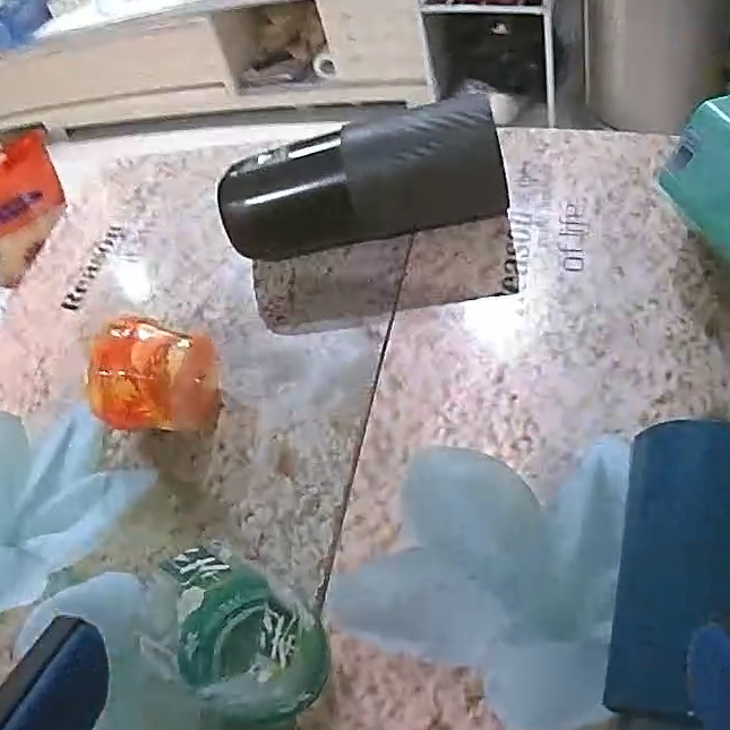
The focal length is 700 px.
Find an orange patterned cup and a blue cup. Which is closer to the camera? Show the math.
Orange patterned cup: pixel (153, 378), depth ≈ 34.7 cm
Blue cup: pixel (706, 486), depth ≈ 24.8 cm
Comparison: 24.8 < 34.7
Closer to the camera: blue cup
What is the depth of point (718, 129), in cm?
32.2
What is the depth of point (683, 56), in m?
1.363
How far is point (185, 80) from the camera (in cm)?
184.8
